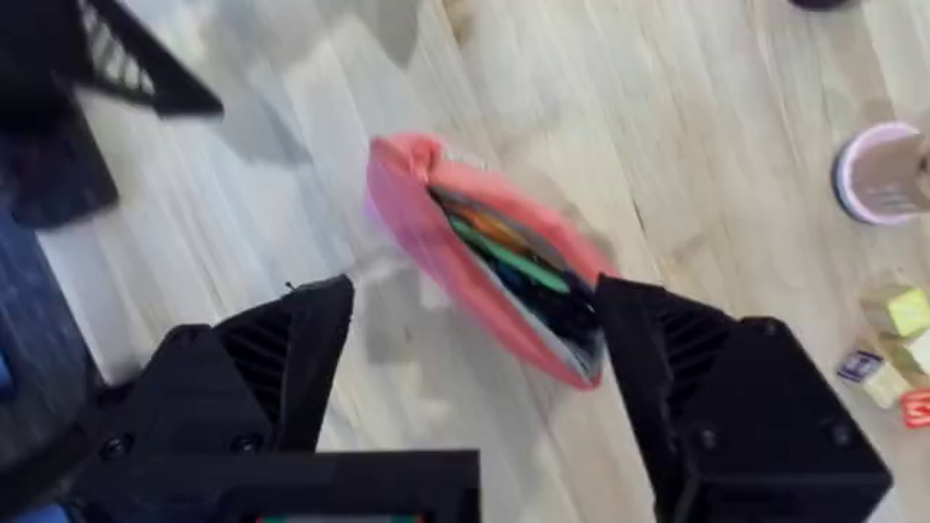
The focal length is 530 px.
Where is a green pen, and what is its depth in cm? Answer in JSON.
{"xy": [512, 260], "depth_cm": 38.2}
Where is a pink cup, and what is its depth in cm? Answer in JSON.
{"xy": [879, 172], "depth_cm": 40.0}
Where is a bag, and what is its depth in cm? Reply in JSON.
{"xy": [435, 238], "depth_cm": 35.3}
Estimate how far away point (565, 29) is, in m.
0.419
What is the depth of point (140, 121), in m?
0.411
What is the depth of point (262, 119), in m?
0.415
